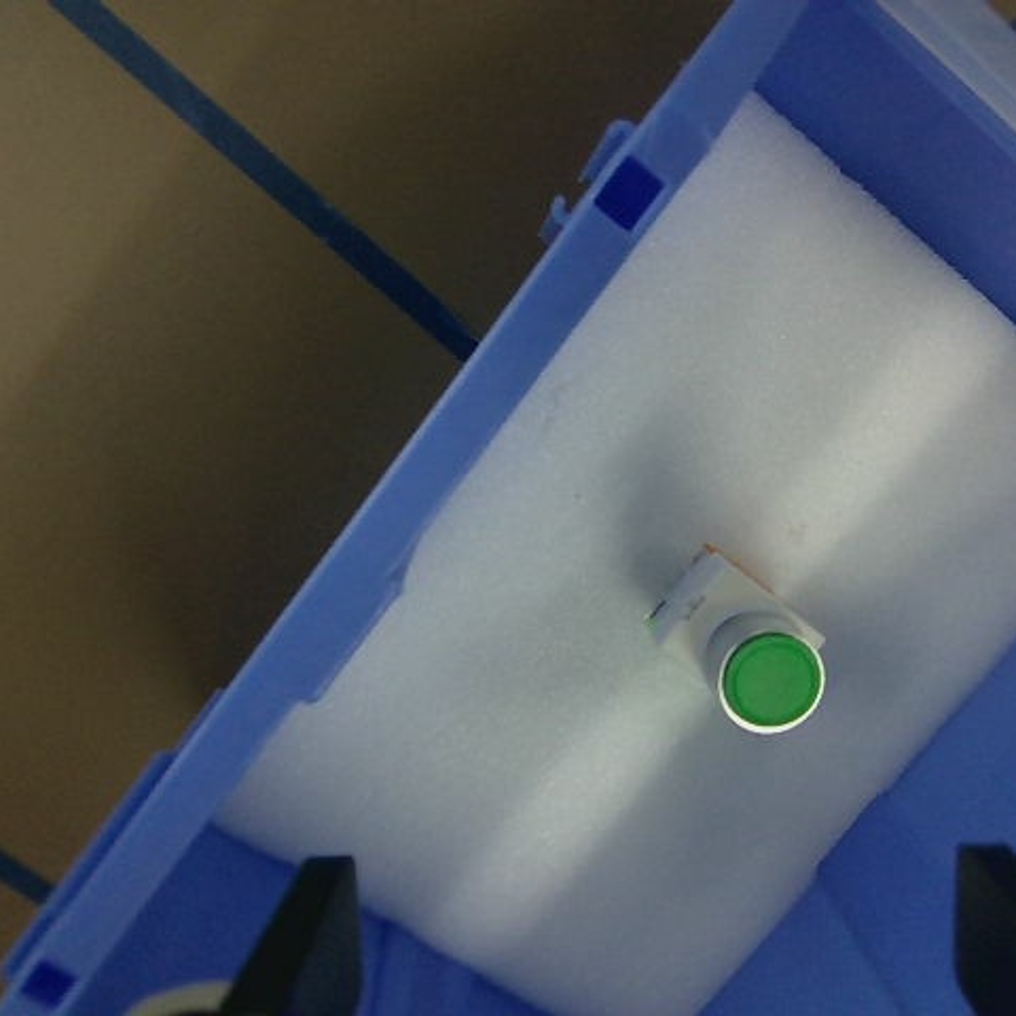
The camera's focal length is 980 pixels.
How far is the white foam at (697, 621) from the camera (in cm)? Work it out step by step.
Physical span ~ 28.0 cm
Edges: (450, 953), (955, 275)
Span in pixels = sqrt((955 - 450)**2 + (953 - 275)**2) = 845 px
Depth = focal length * physical span / span in pixels = 980 * 28.0 / 845 = 32.5 cm
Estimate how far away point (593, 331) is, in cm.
29.6
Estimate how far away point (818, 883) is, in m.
0.343
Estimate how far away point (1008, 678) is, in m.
0.324
